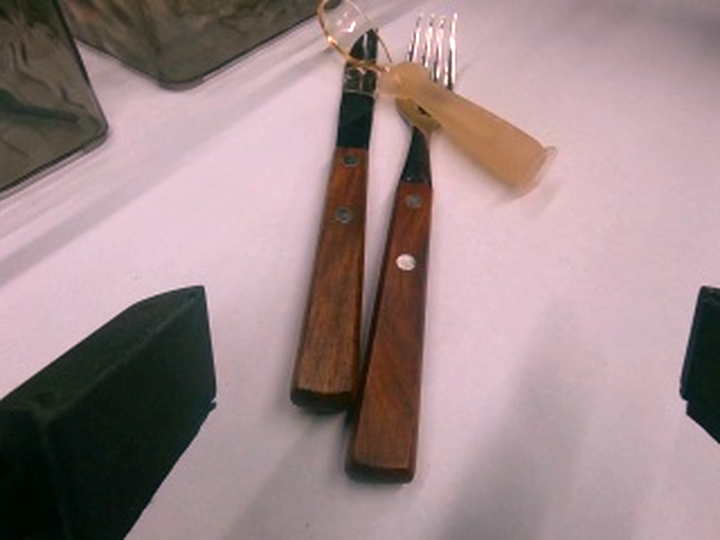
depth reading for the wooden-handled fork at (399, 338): 13.1 centimeters.
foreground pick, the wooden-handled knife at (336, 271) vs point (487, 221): The wooden-handled knife at (336, 271).
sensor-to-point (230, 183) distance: 17.9 centimeters.
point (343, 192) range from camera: 16.4 centimeters.
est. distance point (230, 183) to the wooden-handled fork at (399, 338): 8.9 centimeters.
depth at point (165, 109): 20.3 centimeters.
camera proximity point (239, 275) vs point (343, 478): Point (343, 478).
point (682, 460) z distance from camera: 12.3 centimeters.
